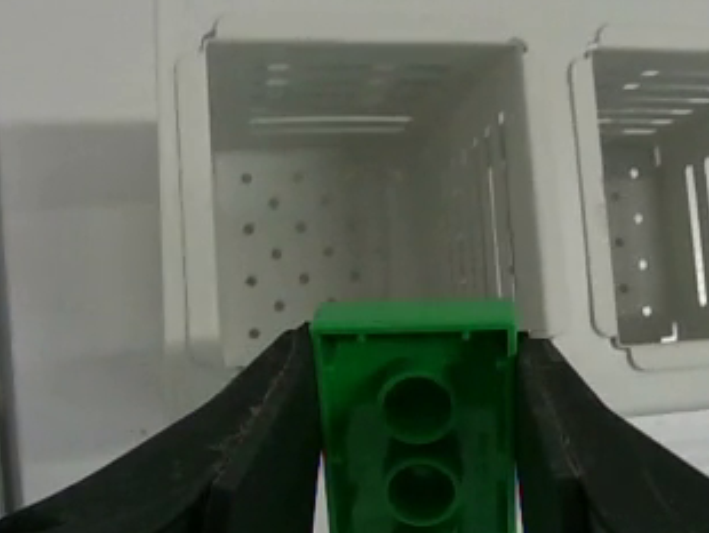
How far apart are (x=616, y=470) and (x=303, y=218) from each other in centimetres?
23.1

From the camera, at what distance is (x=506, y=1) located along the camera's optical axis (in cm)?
21.4

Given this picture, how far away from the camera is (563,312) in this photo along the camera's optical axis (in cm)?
20.6

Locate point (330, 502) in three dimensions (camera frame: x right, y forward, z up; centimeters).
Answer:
(-0.4, 14.6, -3.8)

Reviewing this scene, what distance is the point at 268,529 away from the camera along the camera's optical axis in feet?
0.341

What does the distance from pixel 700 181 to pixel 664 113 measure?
3.4 centimetres

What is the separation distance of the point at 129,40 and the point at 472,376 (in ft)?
0.785

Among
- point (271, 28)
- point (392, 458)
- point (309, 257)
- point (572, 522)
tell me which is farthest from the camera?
point (309, 257)

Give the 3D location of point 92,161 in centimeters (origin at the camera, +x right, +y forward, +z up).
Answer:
(-9.1, 32.5, 3.7)

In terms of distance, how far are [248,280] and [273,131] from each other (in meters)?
0.052

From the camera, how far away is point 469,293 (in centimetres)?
26.5

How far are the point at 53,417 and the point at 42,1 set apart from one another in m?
0.146

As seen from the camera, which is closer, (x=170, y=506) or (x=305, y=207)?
(x=170, y=506)

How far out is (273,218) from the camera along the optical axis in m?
0.309

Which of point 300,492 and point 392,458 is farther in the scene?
point 392,458

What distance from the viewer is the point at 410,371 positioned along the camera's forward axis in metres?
0.136

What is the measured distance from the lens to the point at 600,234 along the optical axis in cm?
20.9

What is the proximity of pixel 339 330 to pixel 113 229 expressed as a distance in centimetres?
20.5

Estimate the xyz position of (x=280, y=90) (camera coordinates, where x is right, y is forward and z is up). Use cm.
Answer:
(-1.9, 23.9, 4.6)

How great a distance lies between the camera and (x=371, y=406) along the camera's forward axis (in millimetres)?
142

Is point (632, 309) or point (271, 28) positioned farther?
point (632, 309)

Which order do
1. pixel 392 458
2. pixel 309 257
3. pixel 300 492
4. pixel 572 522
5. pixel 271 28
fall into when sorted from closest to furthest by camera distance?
pixel 572 522, pixel 300 492, pixel 392 458, pixel 271 28, pixel 309 257

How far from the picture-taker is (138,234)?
324 mm
